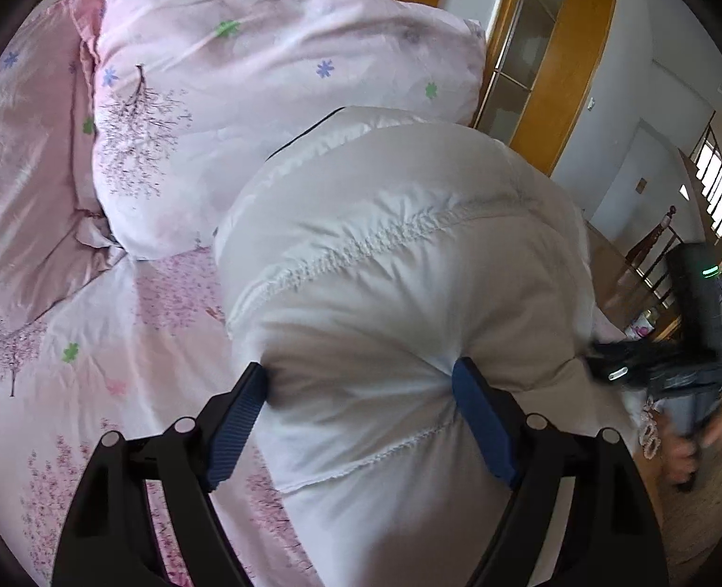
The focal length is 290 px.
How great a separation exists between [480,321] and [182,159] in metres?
0.273

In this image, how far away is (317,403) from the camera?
0.341 ft

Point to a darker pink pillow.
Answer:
(28, 175)

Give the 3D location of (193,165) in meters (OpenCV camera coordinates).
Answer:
(-0.156, -0.120, 0.216)

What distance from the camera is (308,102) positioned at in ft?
0.740

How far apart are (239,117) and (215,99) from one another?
1.23 inches

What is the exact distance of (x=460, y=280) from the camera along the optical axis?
0.112 m

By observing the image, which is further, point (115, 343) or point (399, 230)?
point (115, 343)

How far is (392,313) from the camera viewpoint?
11.2cm

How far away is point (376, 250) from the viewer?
117 millimetres

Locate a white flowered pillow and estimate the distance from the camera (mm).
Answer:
(268,104), 214 mm

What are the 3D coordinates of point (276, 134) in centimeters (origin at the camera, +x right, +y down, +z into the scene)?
(-7.9, -14.9, 23.3)

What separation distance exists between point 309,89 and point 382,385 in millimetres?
260

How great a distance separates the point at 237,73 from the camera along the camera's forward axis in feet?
0.613

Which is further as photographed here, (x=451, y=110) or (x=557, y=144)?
(x=557, y=144)

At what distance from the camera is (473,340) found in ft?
0.368

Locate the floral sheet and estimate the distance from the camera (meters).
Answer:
(127, 344), 0.193 meters

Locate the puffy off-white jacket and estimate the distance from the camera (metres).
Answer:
(399, 278), 0.113 metres

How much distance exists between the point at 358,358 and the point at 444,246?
5.7cm

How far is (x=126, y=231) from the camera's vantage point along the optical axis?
22.3cm

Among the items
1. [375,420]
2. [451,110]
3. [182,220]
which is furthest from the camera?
[451,110]
